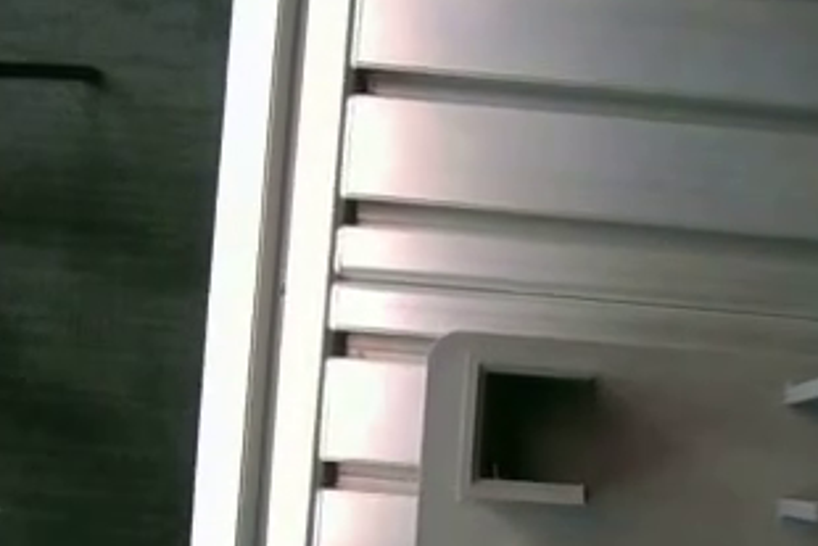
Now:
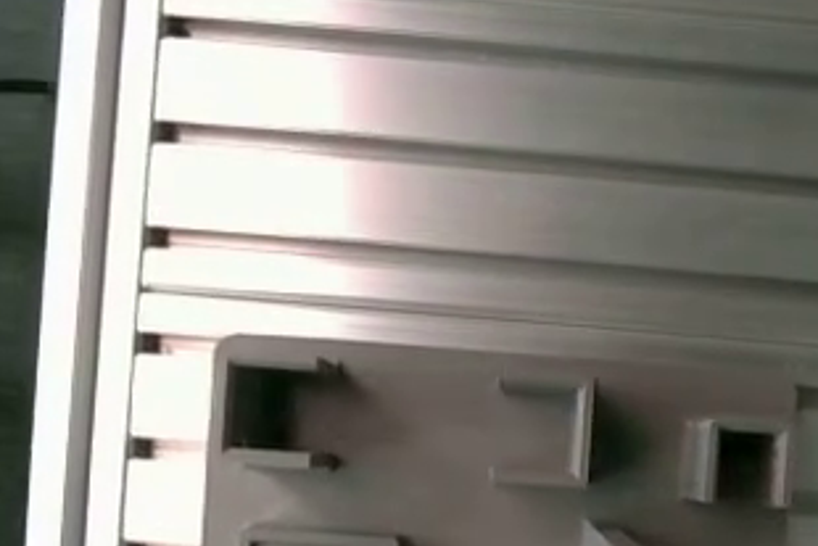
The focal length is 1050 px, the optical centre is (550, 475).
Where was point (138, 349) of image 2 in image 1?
[328, 351]
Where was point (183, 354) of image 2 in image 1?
[383, 358]
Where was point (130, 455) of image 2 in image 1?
[318, 483]
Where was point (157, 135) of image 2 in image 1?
[353, 87]
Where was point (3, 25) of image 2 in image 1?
[43, 6]
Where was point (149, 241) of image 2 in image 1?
[342, 217]
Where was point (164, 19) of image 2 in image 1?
out of view
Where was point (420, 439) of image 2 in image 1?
[687, 464]
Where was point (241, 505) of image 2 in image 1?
out of view
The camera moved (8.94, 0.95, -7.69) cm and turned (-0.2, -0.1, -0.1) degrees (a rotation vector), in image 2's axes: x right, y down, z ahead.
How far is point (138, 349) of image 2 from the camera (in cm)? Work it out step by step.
In image 1: (328, 351)
Lens distortion: small
Without the rotation = (328, 351) rotated by (0.2, 0.1, 0.1) degrees = (330, 347)
Disparity in x = 330 - 138 = 192 px
Pixels from centre = 330 - 550 = -220 px
Depth = (focal length * move right - pixels from centre * move ahead) / disparity = (1050 * 8.94 - (-220) * (-7.69)) / 192 = (9387 - 1691.8) / 192 = 7695.2 / 192 = 40.1 cm
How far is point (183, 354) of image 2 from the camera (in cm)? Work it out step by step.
In image 1: (383, 358)
Lens distortion: small
Without the rotation = (383, 358) rotated by (0.2, 0.1, 0.1) degrees = (385, 354)
Disparity in x = 385 - 183 = 202 px
Pixels from centre = 385 - 550 = -165 px
Depth = (focal length * move right - pixels from centre * move ahead) / disparity = (1050 * 8.94 - (-165) * (-7.69)) / 202 = (9387 - 1268.85) / 202 = 8118.15 / 202 = 40.2 cm
